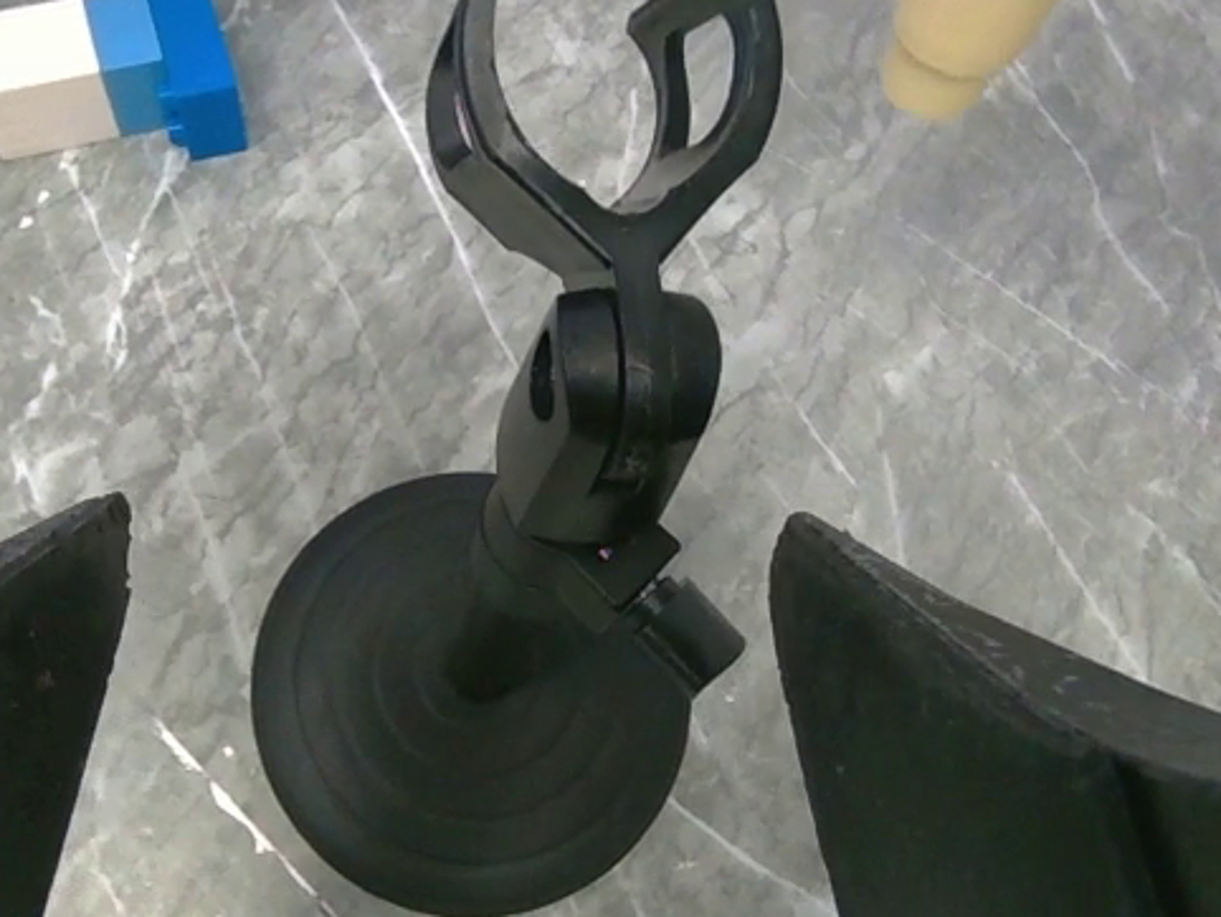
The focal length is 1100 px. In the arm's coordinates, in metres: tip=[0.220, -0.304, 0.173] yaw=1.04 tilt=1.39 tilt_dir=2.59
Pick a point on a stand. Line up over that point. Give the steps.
Stand: at (485, 664)
Spot straight below the gripper: (408, 737)
Error right in the image: about 0.015 m
Error up in the image: about 0.011 m
Image right, in the arm's axes = (cos(yaw), sin(yaw)) = (cos(1.04), sin(1.04)) = (0.506, 0.862)
Image up, in the arm's axes = (-sin(yaw), cos(yaw)) = (-0.862, 0.506)
Move = error right * image right + error up * image up = 0.015 * (0.506, 0.862) + 0.011 * (-0.862, 0.506) = (-0.002, 0.018) m
Goal = tip + move = (0.220, -0.304) + (-0.002, 0.018) = (0.218, -0.286) m
Length of the move = sqrt((-0.002)^2 + 0.018^2) = 0.018 m
Lined up before moving (within 0.02 m)? 0.018 < 0.02, so yes
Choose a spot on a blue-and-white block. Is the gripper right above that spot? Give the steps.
Blue-and-white block: at (89, 69)
Spot straight below the gripper: (408, 737)
Error right in the image: about -0.106 m
Error up in the image: about 0.191 m
Image right, in the arm's axes = (cos(yaw), sin(yaw)) = (cos(1.04), sin(1.04)) = (0.506, 0.862)
Image up, in the arm's axes = (-sin(yaw), cos(yaw)) = (-0.862, 0.506)
Move = error right * image right + error up * image up = -0.106 * (0.506, 0.862) + 0.191 * (-0.862, 0.506) = (-0.218, 0.005) m
Goal = tip + move = (0.220, -0.304) + (-0.218, 0.005) = (0.002, -0.299) m
Length of the move = sqrt((-0.218)^2 + 0.005^2) = 0.218 m
Lined up (within 0.02 m)? 0.218 >= 0.02, so no
